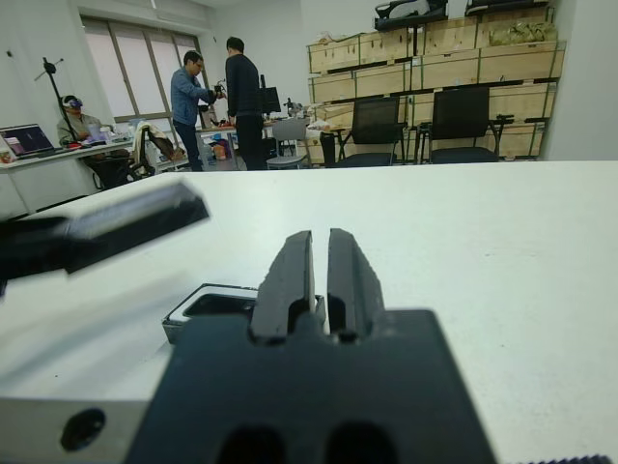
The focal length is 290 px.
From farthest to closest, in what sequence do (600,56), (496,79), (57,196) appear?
(57,196) → (496,79) → (600,56)

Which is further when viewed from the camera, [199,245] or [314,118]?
[314,118]

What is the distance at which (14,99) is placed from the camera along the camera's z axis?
2625 millimetres

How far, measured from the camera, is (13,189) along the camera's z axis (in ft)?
8.32

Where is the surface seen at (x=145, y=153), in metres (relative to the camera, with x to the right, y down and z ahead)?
(-1.548, -0.848, 2.556)

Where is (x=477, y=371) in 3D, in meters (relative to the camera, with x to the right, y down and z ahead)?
(0.097, 0.075, 0.174)

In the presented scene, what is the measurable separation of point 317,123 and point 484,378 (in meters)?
2.85

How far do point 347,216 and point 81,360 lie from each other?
33.3 cm

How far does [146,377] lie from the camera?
0.19 metres

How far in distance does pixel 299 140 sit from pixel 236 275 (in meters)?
2.77

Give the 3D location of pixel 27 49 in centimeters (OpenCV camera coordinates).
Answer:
(-289.2, -197.1, 266.6)

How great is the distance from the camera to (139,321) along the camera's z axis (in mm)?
251

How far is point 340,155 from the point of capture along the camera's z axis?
2.58 meters

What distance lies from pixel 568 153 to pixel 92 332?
2669mm

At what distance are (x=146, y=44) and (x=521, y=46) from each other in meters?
4.75

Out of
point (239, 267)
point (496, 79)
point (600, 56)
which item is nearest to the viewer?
point (239, 267)

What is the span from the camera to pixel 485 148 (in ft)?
7.38

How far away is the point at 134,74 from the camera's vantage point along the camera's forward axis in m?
4.04

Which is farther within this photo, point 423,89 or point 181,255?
point 423,89

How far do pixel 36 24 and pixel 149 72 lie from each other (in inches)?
63.14

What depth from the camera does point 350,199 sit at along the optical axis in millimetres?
491

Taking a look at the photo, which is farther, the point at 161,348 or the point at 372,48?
the point at 372,48

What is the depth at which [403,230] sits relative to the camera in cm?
35.7
